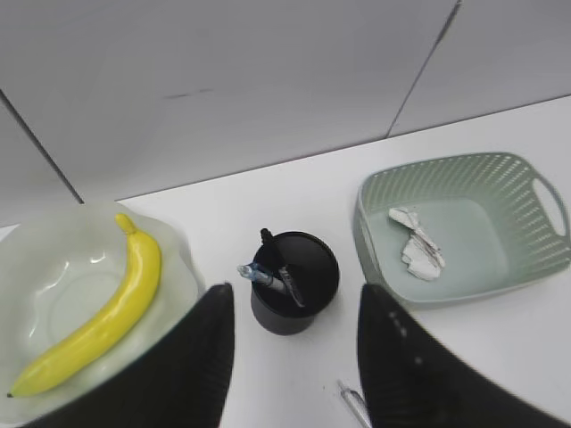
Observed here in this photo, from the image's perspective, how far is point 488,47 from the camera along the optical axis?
0.50 meters

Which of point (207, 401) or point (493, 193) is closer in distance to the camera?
point (207, 401)

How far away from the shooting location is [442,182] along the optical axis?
1.740 feet

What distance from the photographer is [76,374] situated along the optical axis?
43.5 centimetres

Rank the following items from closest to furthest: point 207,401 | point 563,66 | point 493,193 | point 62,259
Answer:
point 207,401 < point 62,259 < point 493,193 < point 563,66

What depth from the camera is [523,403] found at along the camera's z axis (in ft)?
0.22

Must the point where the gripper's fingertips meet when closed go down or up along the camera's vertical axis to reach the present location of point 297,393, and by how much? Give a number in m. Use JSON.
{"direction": "down", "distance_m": 0.169}

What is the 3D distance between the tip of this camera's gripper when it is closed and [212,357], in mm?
32

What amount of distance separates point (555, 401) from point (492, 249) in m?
0.17

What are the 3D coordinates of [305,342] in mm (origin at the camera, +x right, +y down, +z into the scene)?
(22, 156, 474)

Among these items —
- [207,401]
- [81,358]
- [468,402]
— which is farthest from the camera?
[81,358]

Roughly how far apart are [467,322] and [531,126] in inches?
12.42

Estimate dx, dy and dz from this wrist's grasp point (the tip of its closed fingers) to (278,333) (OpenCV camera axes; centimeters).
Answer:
(-0.9, 11.1, 34.4)

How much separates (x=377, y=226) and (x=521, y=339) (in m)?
0.20

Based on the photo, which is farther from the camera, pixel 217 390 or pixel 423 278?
pixel 423 278

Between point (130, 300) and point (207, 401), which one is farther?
point (130, 300)

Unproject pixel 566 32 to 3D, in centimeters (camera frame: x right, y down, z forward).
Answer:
(33.0, -19.4, 51.9)

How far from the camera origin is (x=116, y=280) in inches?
19.09

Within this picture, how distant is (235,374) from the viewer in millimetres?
455

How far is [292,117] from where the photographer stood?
493mm

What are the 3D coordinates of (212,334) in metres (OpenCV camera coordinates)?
(-0.015, 0.029, 0.093)

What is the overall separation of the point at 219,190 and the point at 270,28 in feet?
0.77

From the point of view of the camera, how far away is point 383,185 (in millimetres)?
499

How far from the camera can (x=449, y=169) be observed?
0.51 meters

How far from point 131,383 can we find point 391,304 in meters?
0.06

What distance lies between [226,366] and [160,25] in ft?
0.96

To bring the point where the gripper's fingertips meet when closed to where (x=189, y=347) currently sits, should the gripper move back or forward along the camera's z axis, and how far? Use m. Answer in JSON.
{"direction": "back", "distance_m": 0.036}
